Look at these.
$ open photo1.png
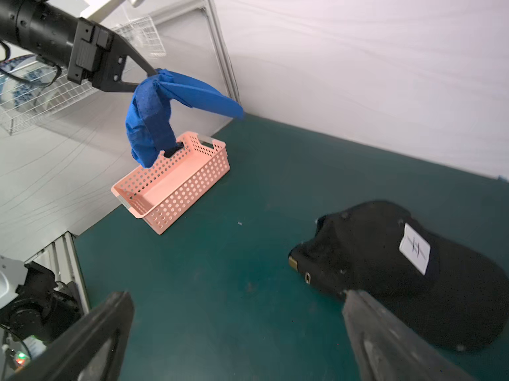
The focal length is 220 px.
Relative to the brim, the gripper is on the left.
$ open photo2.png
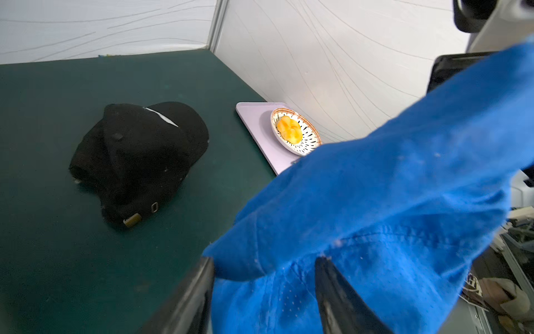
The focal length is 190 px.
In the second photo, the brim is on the left.
